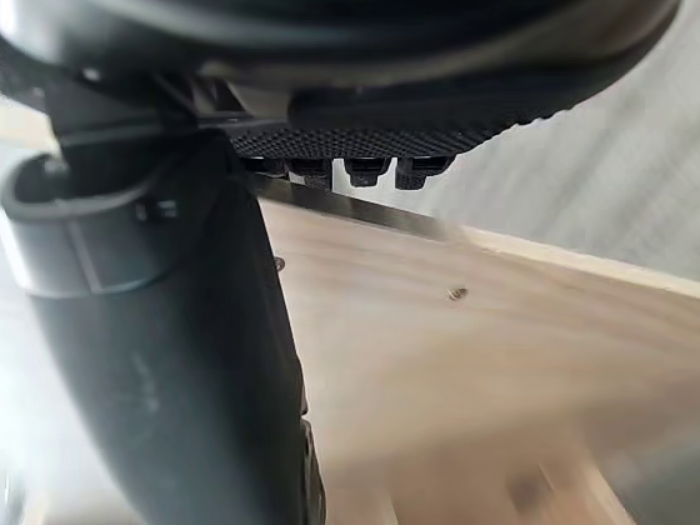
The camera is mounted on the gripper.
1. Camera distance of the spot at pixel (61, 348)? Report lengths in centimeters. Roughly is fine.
5 centimeters
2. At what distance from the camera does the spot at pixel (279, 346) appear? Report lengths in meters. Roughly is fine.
0.07 meters
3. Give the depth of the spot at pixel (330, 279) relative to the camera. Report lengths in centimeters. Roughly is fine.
16 centimeters
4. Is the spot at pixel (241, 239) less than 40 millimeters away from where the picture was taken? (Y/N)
N
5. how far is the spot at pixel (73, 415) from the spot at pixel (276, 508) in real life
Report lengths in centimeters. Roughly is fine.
23 centimeters
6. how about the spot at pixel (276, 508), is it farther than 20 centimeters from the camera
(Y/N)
N
